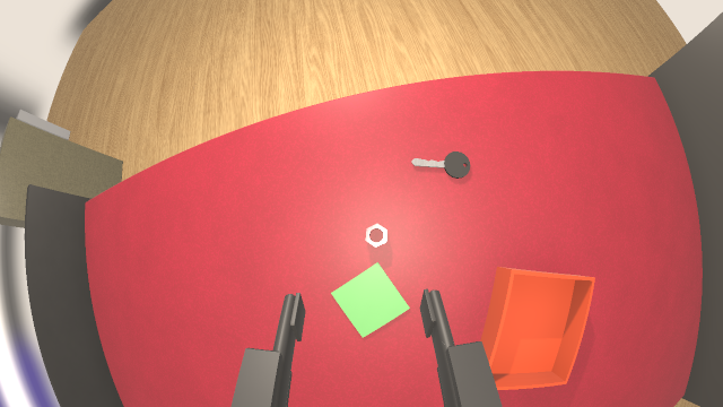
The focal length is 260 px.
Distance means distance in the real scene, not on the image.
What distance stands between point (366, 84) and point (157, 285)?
42.21 inches

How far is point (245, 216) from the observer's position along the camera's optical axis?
263 millimetres

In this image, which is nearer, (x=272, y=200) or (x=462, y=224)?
(x=462, y=224)

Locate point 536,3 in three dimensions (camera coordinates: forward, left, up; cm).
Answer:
(107.7, -113.9, 130.1)

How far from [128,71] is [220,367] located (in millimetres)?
2470

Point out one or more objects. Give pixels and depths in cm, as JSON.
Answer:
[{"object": "key", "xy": [449, 164], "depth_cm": 24.6}, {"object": "tile", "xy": [369, 300], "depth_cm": 23.6}, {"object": "tray", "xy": [534, 327], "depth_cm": 21.1}, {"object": "nut", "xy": [376, 227], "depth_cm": 23.7}]

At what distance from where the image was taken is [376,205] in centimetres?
25.1

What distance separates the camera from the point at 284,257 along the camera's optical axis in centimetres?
25.2

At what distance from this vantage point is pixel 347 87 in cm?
108.1

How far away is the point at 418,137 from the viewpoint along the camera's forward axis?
25.7cm

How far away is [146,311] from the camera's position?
260mm

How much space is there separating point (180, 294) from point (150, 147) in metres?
1.444

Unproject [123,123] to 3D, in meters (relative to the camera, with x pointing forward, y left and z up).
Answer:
(1.255, 1.697, 0.568)

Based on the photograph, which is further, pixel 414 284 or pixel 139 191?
pixel 139 191

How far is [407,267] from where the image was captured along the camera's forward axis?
0.784 ft

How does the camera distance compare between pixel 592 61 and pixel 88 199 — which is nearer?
pixel 88 199

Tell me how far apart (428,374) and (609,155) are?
1.146 ft

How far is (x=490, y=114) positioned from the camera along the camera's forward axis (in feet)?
0.828
